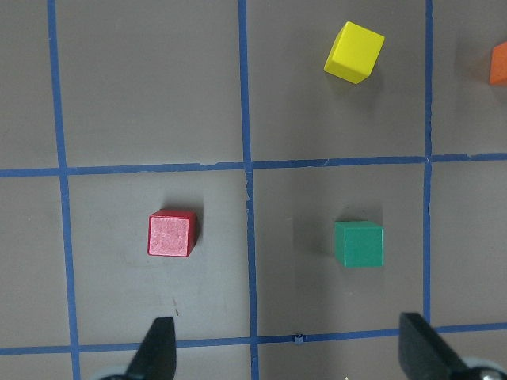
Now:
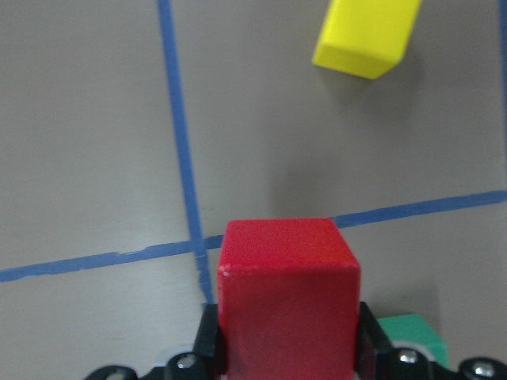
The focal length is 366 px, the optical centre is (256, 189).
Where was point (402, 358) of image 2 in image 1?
on the gripper
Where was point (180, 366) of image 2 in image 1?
on the gripper
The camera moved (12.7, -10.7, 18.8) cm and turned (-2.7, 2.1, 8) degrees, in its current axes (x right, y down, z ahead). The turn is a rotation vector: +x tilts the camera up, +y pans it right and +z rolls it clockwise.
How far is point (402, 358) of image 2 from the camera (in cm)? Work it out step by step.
Match in image 1: it moves with the camera, so can't triangulate
Depth ≈ 10.9 cm
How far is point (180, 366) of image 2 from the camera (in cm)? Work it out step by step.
Match in image 1: it moves with the camera, so can't triangulate
Depth ≈ 10.9 cm
